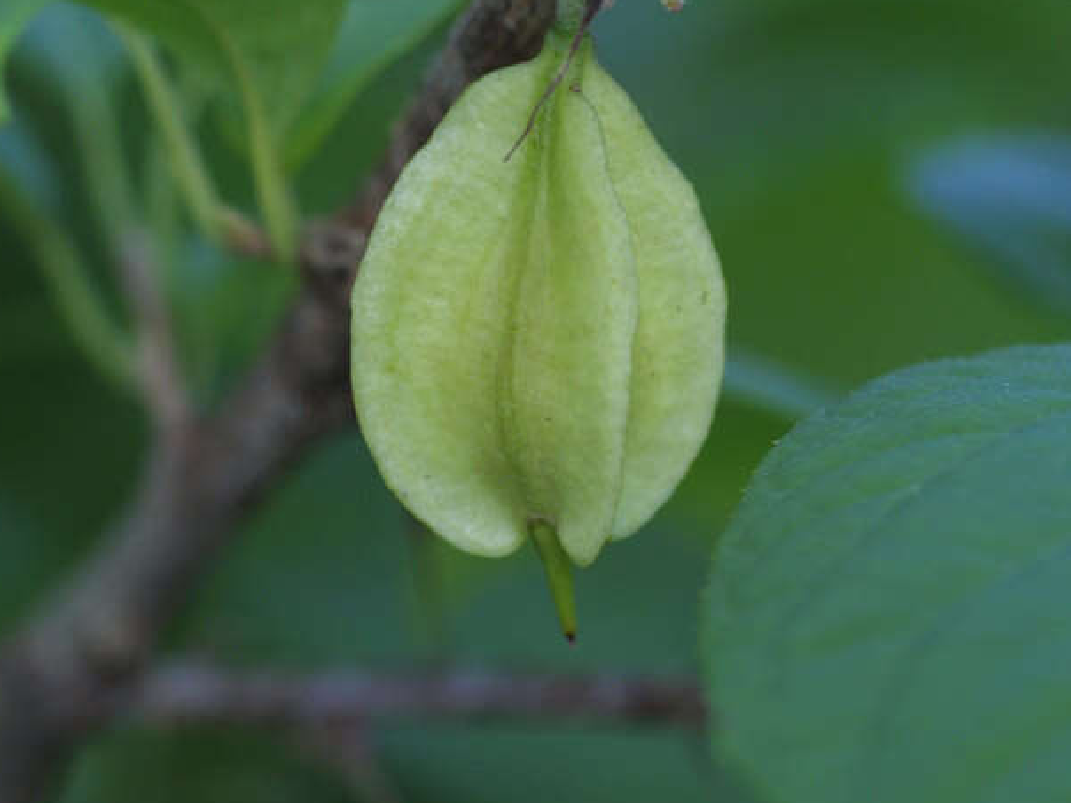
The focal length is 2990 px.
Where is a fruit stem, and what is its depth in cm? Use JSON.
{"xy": [555, 575], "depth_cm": 20.5}
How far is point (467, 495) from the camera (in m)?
0.20
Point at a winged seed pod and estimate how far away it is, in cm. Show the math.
Position in the image: (538, 319)
Edges: (554, 36), (570, 635)
Apparent span = sqrt((570 - 554)^2 + (635 - 36)^2) = 599 px
Actual span: about 4.0 cm
Depth = focal length * actual span / apparent span = 2990 * 4.0 / 599 = 20.0 cm
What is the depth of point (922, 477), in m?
0.19
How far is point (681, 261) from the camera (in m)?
0.20
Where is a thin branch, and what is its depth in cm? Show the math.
Position in the image: (405, 699)
Edges: (133, 699), (699, 699)
Apparent span = 699 - 133 = 566 px
Actual span: about 5.4 cm
Depth = focal length * actual span / apparent span = 2990 * 5.4 / 566 = 28.5 cm
